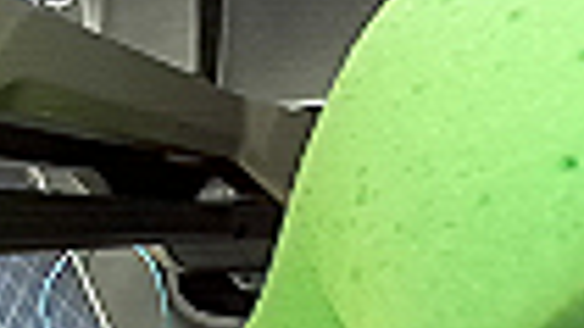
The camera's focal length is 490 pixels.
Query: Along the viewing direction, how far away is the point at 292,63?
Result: The depth is 18.8 inches.
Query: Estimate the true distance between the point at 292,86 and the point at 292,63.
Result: About 0.9 inches apart.
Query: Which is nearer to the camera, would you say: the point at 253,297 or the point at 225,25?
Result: The point at 253,297 is in front.
